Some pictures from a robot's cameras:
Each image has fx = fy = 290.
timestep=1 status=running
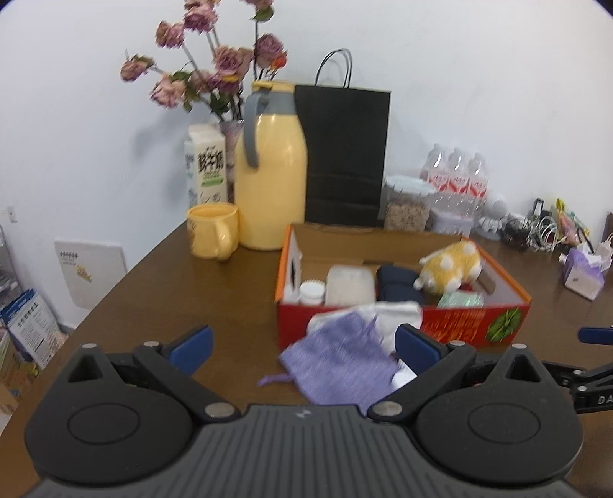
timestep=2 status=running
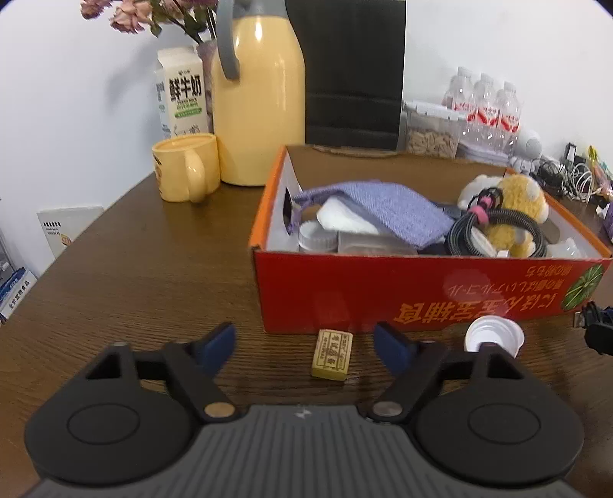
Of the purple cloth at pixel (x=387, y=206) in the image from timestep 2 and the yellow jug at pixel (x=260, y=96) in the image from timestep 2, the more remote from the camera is the yellow jug.
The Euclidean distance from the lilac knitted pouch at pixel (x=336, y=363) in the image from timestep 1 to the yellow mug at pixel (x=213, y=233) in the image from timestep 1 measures 30.9 cm.
